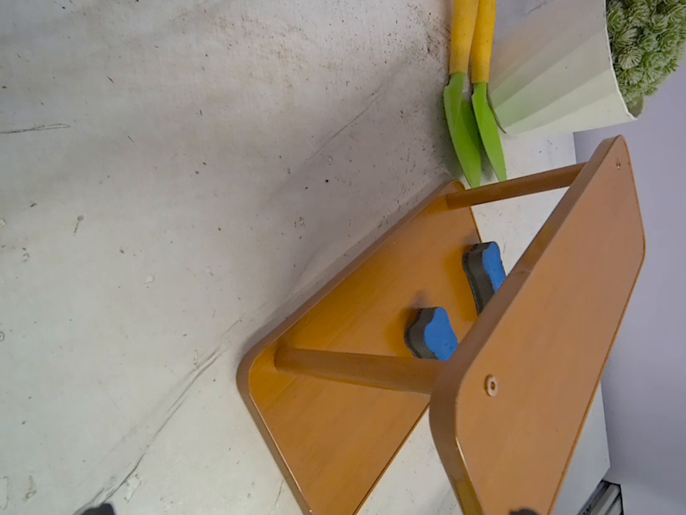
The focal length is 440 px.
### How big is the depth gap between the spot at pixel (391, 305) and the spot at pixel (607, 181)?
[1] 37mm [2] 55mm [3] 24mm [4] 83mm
[2]

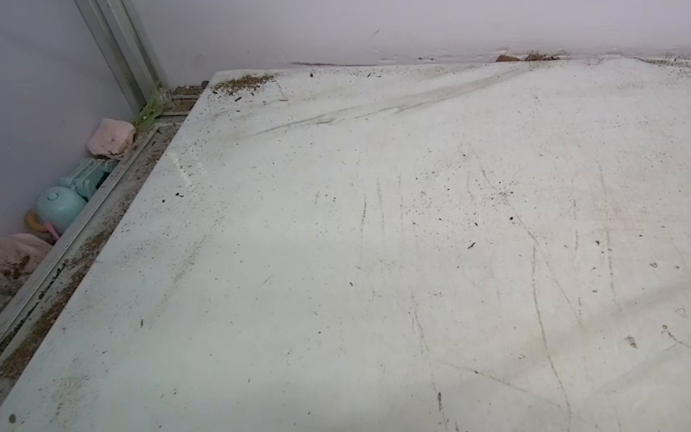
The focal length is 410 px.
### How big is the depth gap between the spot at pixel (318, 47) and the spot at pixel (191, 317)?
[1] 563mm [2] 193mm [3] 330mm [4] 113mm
[2]

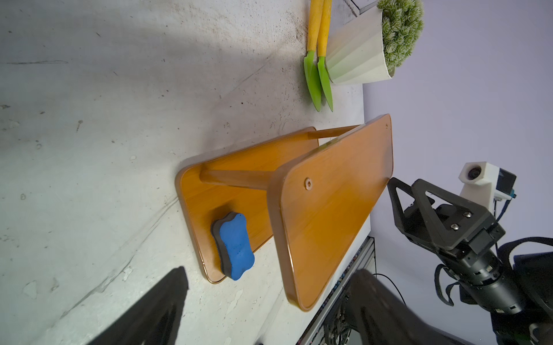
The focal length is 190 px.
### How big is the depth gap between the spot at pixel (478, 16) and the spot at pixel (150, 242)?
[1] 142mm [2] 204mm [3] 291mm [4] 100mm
[3]

